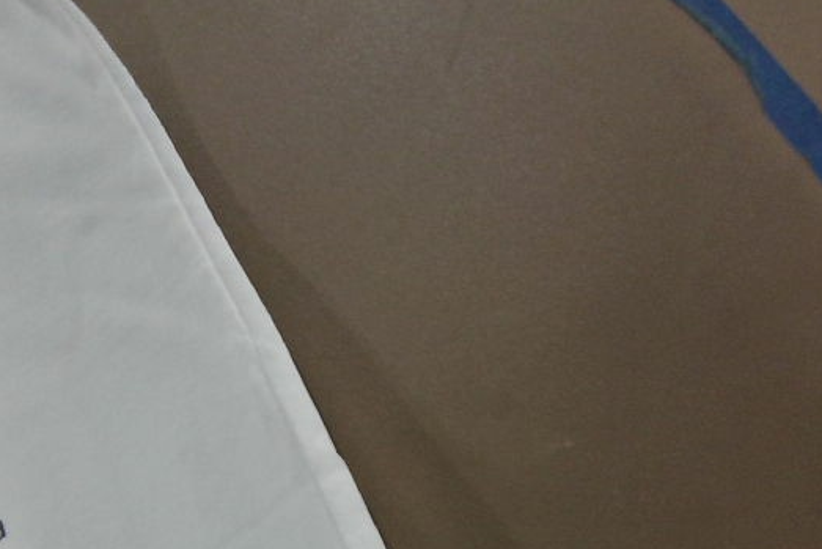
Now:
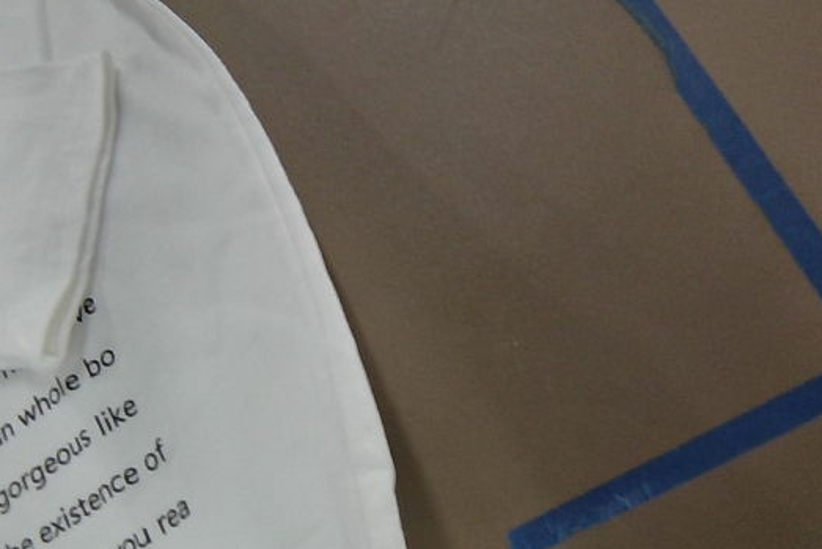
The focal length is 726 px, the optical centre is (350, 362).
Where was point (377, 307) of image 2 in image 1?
[383, 396]
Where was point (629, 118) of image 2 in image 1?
[702, 149]
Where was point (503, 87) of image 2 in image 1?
[535, 114]
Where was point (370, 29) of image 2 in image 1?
[362, 47]
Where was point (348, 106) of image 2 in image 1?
[337, 141]
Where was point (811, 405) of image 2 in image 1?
out of view
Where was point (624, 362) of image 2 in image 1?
[718, 469]
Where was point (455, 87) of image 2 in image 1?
[472, 115]
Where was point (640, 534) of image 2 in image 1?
out of view
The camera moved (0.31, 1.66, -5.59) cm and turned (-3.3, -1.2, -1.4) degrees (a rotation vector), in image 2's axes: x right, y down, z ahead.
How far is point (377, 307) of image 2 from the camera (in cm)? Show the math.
In image 1: (383, 396)
Lens distortion: small
Corrected for the turn = (383, 396) rotated by (3.3, 1.2, 1.4) degrees = (398, 355)
Disparity in y = 355 - 307 = 48 px
Pixels from centre = 355 - 362 = -7 px
Depth = (focal length * move down - pixels from centre * move ahead) / disparity = (726 * 1.66 - (-7) * (-5.59)) / 48 = (1205.16 - 39.13) / 48 = 1166.03 / 48 = 24.3 cm
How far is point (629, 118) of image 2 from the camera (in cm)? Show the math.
In image 1: (702, 149)
Lens distortion: small
Corrected for the turn = (702, 149) rotated by (3.3, 1.2, 1.4) degrees = (734, 109)
Disparity in x = 734 - 629 = 105 px
Pixels from centre = 734 - 350 = 384 px
Depth = (focal length * move right - pixels from centre * move ahead) / disparity = (726 * 0.31 - 384 * (-5.59)) / 105 = (225.06 - (-2146.56)) / 105 = 2371.62 / 105 = 22.6 cm
